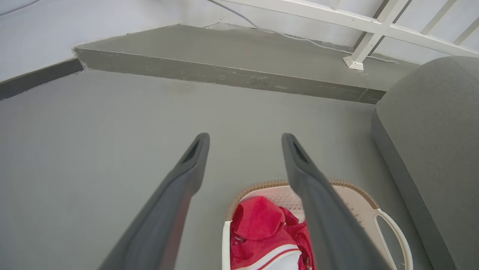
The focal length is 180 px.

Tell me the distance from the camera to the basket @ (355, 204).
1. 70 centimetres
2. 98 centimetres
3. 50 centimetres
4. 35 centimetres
4
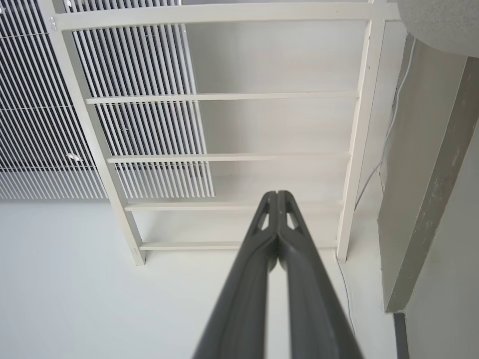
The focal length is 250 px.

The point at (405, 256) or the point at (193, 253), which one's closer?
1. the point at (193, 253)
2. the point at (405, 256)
2
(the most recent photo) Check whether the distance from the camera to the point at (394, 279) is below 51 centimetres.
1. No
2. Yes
1
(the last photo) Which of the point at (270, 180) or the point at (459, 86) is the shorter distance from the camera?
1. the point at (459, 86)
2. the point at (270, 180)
1
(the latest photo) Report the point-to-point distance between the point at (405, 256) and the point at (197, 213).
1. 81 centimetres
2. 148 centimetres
1
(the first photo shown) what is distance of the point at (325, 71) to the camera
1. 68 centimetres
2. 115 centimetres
1
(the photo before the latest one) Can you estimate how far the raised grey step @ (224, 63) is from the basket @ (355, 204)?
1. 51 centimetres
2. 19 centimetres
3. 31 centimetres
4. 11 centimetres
1
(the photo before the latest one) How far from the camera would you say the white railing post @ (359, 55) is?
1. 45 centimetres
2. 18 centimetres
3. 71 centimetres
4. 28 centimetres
3
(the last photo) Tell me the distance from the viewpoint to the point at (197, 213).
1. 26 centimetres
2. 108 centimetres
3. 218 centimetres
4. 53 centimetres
2
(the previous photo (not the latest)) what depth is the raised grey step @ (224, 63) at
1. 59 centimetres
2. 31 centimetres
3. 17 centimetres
1
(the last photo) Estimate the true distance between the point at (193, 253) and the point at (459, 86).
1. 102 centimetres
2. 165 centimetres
1
